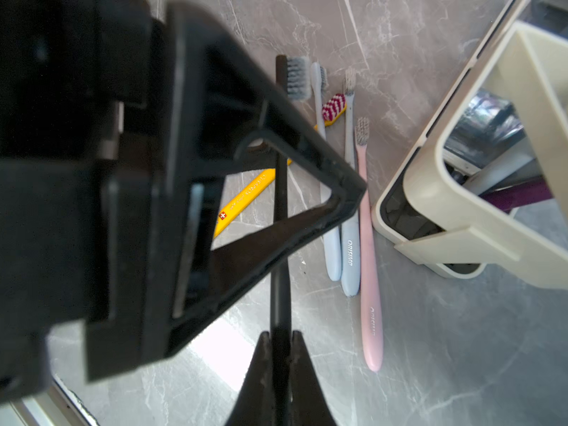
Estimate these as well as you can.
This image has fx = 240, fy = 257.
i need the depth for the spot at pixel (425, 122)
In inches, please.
8.3
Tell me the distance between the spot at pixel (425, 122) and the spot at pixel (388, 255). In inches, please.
4.5
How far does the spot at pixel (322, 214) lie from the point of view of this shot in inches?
3.3
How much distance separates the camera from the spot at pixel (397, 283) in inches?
7.5
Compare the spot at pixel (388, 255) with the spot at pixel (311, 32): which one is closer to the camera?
spot at pixel (388, 255)
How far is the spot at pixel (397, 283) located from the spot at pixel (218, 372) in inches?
6.2
